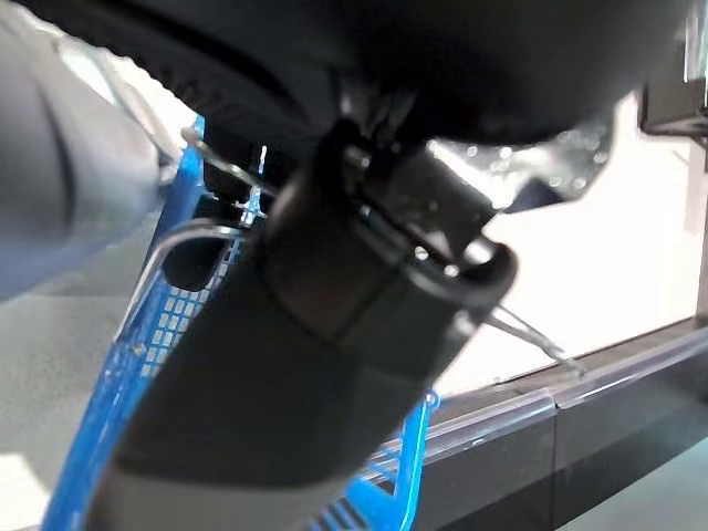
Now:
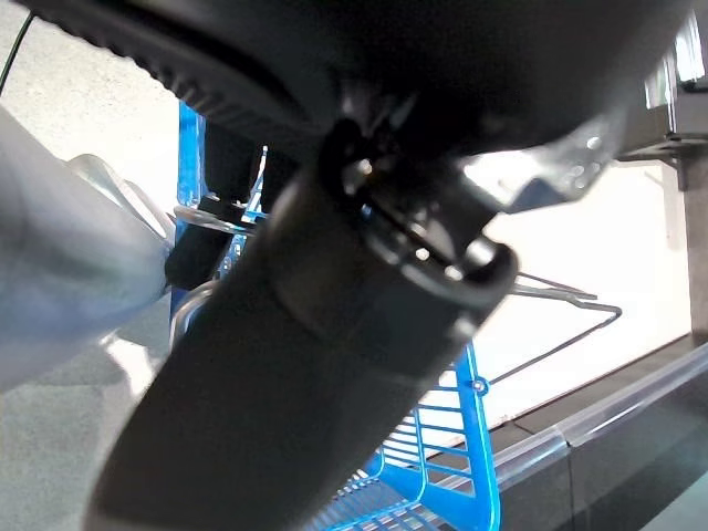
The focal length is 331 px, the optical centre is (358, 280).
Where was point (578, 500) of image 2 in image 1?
[559, 458]
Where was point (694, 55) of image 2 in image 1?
out of view
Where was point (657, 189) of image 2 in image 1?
[682, 168]
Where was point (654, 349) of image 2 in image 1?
[655, 329]
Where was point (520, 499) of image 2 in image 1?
[504, 450]
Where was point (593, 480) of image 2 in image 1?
[577, 442]
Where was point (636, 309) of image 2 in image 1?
[643, 288]
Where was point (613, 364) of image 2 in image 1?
[612, 339]
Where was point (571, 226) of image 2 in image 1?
[588, 197]
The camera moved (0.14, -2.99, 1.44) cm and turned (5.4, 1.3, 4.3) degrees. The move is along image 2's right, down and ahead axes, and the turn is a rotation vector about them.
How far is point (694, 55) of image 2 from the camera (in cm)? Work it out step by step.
Match in image 1: out of view, so can't triangulate
Depth by eye ≈ 68.9 cm
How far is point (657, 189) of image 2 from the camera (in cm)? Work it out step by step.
Match in image 1: (682, 168)
Lens distortion: small
With the camera's turn undone = (682, 168) rotated by (-5.4, -1.3, -4.3) degrees = (651, 181)
Parallax in y = 181 - 189 = -8 px, too small to triangulate
Depth by eye ≈ 94.0 cm
